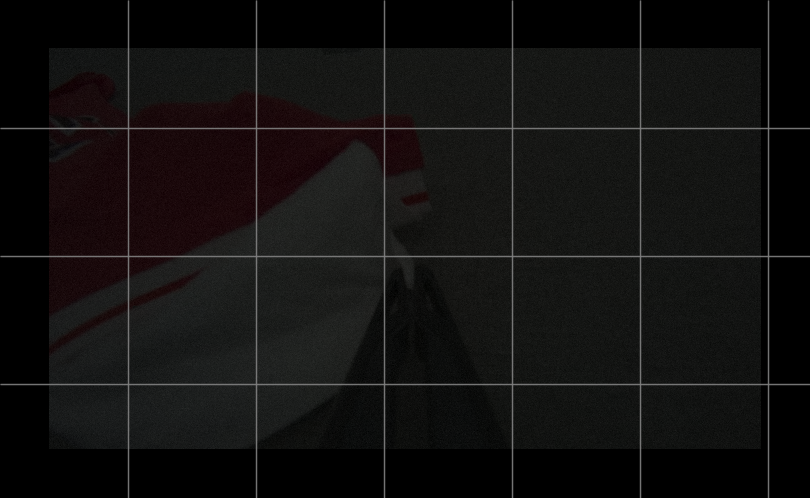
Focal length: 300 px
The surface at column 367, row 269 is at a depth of 0.100 m.
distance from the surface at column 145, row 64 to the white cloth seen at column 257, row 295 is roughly 0.850 m
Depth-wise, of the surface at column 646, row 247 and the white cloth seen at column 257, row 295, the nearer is the white cloth seen at column 257, row 295.
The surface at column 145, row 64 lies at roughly 0.615 m from the camera.
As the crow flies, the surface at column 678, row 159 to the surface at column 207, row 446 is 0.218 m.
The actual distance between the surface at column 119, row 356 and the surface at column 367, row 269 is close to 0.074 m.
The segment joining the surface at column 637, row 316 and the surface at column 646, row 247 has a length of 0.031 m.
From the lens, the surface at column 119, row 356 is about 0.079 m away.
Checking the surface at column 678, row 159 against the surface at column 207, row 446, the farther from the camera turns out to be the surface at column 678, row 159.
